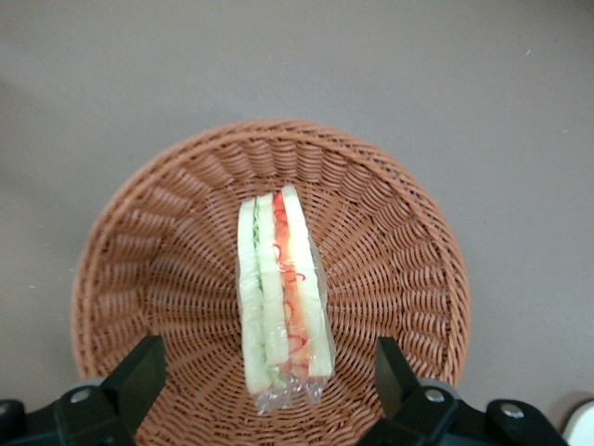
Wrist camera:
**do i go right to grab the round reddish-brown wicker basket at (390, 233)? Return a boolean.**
True

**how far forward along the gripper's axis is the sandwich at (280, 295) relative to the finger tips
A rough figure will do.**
6 centimetres

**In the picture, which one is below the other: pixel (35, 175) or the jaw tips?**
The jaw tips

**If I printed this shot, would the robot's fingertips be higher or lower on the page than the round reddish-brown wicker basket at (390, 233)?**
Lower

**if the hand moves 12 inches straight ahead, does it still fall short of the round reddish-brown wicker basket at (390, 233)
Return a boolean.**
False

